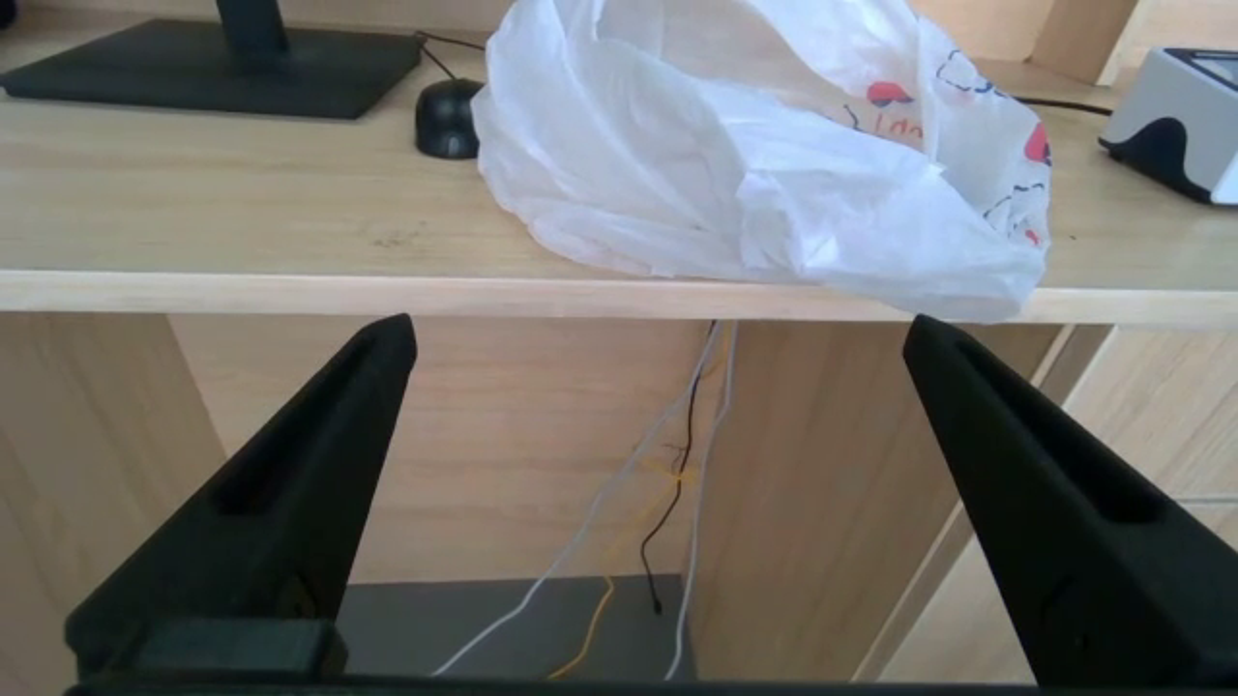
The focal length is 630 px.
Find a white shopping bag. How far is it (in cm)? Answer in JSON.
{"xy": [736, 134], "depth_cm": 17.4}
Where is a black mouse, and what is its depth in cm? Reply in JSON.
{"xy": [445, 118], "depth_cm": 36.1}
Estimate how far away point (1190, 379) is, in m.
0.330
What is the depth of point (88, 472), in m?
0.666
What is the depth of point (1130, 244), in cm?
32.0
